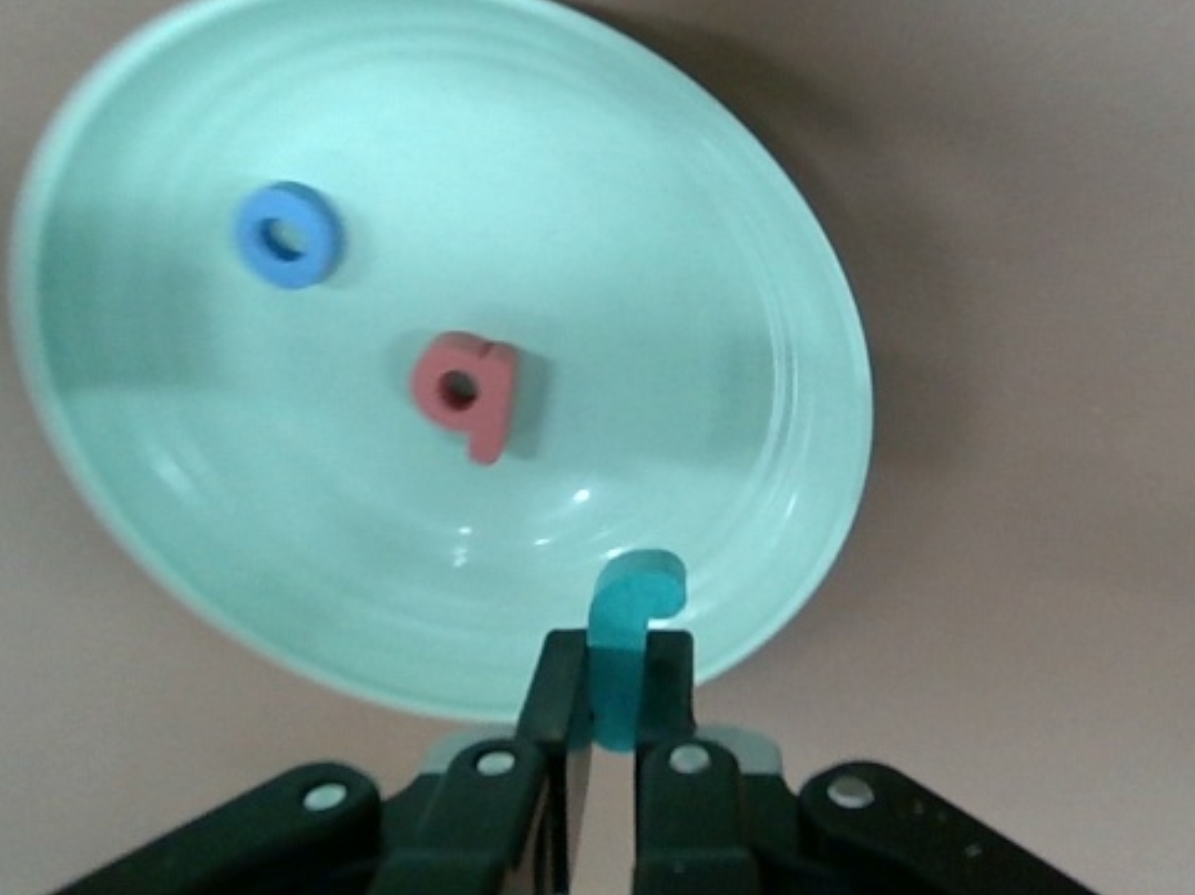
The pale mint-green plate has a width of 7.7 in.
The estimated depth of the pale mint-green plate from the camera is 8.5 in.
